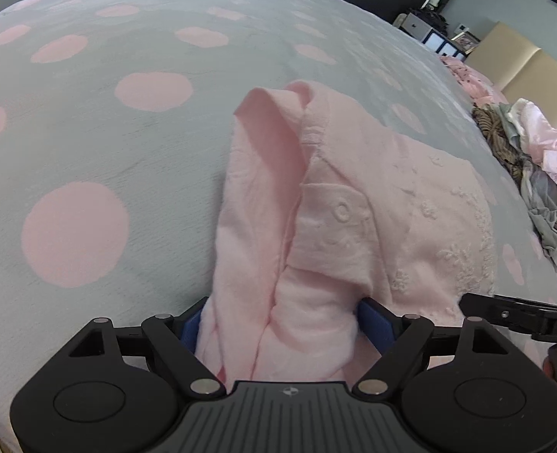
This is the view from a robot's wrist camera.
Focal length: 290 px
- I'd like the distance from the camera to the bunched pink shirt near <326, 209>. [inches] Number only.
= 4.9
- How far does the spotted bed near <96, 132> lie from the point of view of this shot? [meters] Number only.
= 0.164
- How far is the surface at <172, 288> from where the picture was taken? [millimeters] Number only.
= 135
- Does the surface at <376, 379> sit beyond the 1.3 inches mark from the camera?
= yes
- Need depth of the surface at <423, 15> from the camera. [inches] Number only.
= 60.2
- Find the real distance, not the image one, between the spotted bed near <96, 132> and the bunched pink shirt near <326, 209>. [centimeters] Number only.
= 16.7
